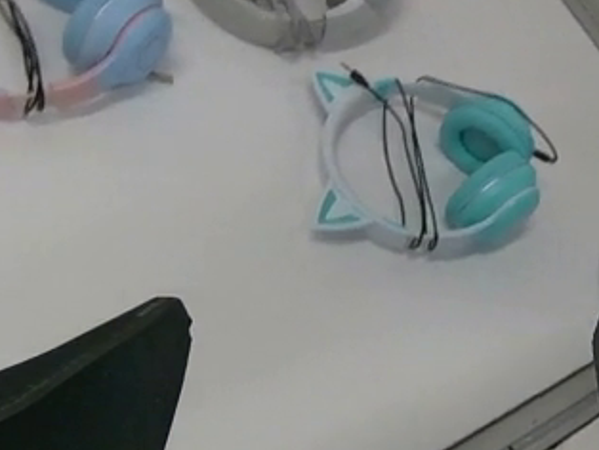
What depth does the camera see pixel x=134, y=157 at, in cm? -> 61.5 cm
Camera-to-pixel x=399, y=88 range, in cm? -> 73.6 cm
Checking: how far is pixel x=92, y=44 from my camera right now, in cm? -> 59.2 cm
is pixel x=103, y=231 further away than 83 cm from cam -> no
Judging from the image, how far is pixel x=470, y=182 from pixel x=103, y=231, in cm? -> 29.8 cm
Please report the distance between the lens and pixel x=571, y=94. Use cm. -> 83.2 cm
